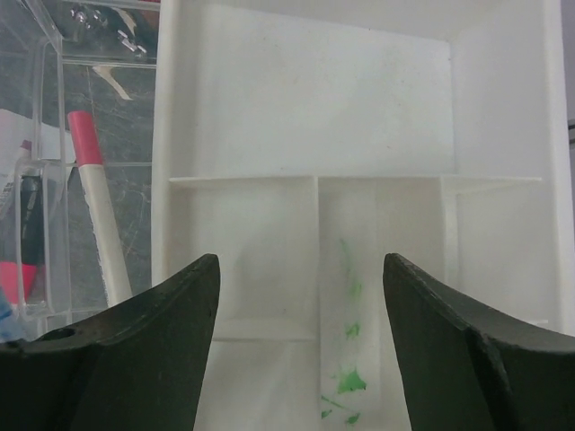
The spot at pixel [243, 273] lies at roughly 18.0 centimeters from the camera.
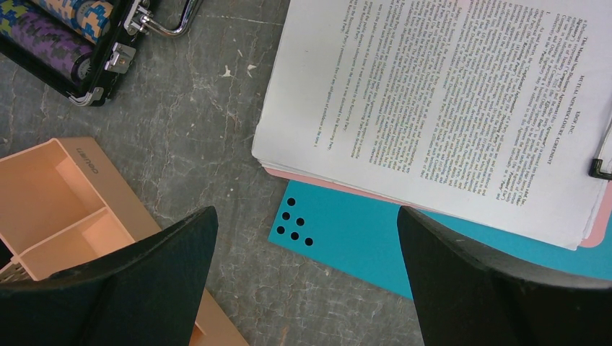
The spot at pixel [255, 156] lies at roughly 29.7 centimeters from the camera.
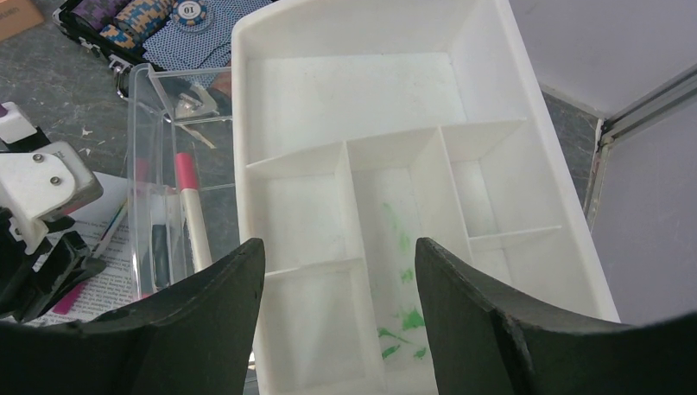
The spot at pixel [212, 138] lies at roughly 45.2 centimeters from the camera.
